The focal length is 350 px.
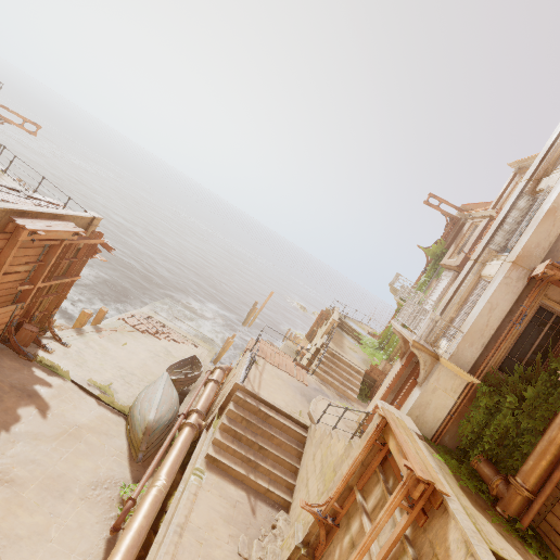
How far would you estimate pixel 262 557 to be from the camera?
8502mm

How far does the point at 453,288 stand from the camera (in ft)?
46.3

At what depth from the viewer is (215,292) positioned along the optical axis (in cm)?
5094

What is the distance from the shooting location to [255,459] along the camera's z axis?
1107cm

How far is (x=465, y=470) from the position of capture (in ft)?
33.2

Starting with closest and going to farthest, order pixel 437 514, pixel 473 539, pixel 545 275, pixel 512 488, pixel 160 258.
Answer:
pixel 473 539 < pixel 437 514 < pixel 512 488 < pixel 545 275 < pixel 160 258

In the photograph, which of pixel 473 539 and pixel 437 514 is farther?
pixel 437 514

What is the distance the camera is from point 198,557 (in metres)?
7.85

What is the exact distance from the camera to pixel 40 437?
10.4m

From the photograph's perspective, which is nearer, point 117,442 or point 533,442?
point 533,442

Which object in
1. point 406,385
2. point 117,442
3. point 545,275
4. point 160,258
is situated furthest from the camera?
point 160,258

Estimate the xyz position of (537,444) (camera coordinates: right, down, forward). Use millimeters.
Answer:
(6680, 4229, 8930)

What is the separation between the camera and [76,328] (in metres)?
18.0

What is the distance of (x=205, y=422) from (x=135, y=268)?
103 feet

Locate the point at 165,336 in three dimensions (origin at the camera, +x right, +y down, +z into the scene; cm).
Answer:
(-806, 396, 2550)

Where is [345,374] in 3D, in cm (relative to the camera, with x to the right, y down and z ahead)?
(360, 508, 1900)

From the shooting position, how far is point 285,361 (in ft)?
57.3

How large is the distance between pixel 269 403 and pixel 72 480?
5.92 meters

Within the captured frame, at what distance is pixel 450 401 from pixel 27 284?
14820 millimetres

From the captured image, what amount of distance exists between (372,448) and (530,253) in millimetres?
8094

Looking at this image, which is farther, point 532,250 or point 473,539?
point 532,250

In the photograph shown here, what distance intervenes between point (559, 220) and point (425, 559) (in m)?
10.4

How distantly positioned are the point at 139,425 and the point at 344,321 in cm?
2021
